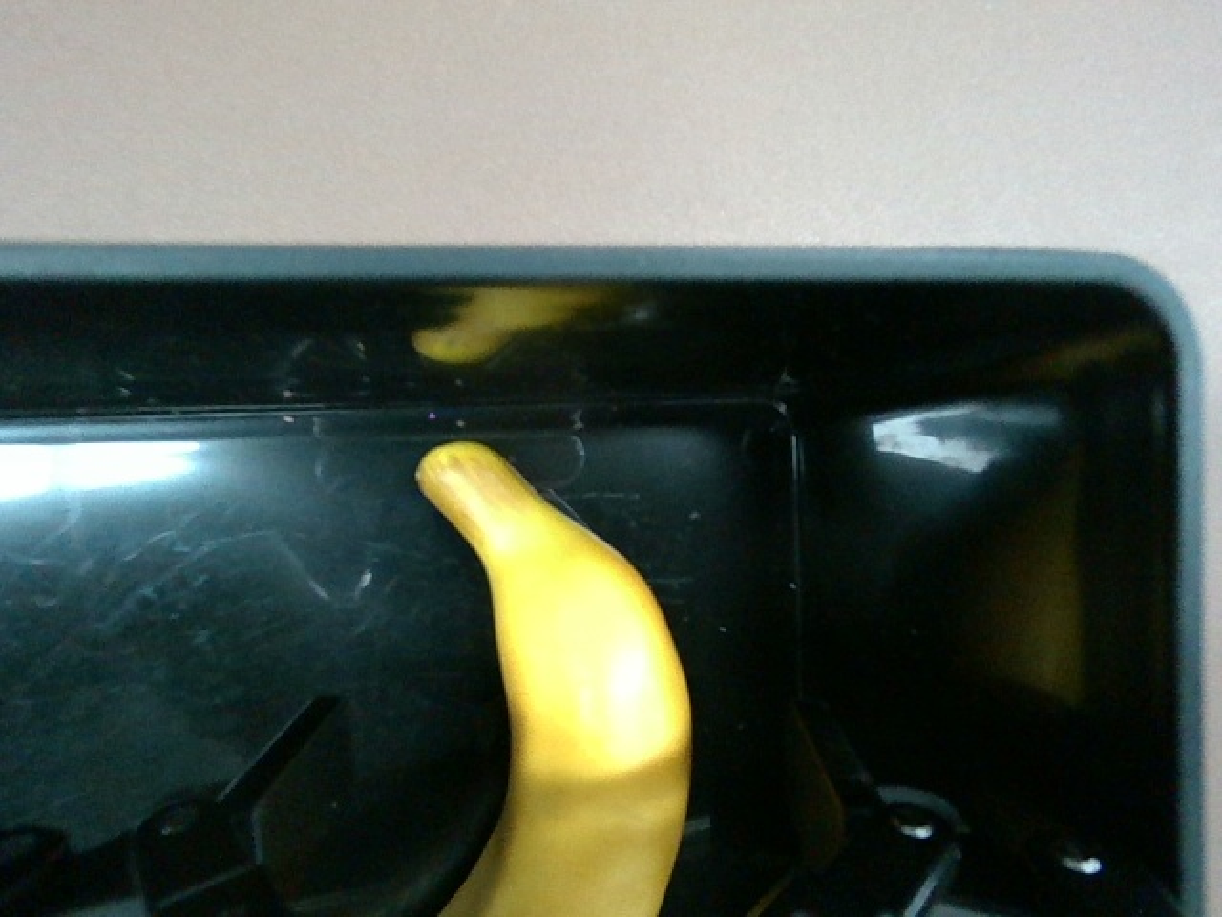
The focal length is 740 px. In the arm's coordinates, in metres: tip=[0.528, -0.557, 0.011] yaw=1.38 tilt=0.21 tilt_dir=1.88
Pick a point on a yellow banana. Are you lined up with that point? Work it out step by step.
Yellow banana: at (583, 671)
Spot straight below the gripper: (570, 746)
Gap right in the image ≈ 0.000 m
Gap up in the image ≈ 0.023 m
Image right, in the arm's axes = (cos(yaw), sin(yaw)) = (cos(1.38), sin(1.38)) = (0.190, 0.982)
Image up, in the arm's axes = (-sin(yaw), cos(yaw)) = (-0.982, 0.190)
Move = gap right × image right + gap up × image up = 0.000 × (0.190, 0.982) + 0.023 × (-0.982, 0.190) = (-0.023, 0.004) m
New position = tip + move = (0.528, -0.557) + (-0.023, 0.004) = (0.505, -0.553) m
Length of the move = √((-0.023)² + 0.004²) = 0.023 m
Lined up (within 0.02 m)? 0.023 ≥ 0.02, so no
